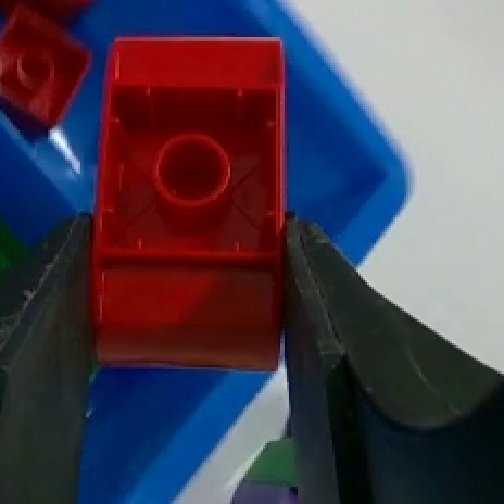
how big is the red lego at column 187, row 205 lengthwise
5.7 centimeters
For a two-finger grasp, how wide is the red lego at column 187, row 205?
3.1 centimeters
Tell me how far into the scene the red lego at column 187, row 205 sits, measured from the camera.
14.1 centimeters
